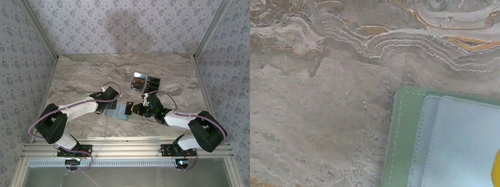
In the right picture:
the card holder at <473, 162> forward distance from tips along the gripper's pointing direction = 4 cm
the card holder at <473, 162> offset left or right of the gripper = 6 cm right
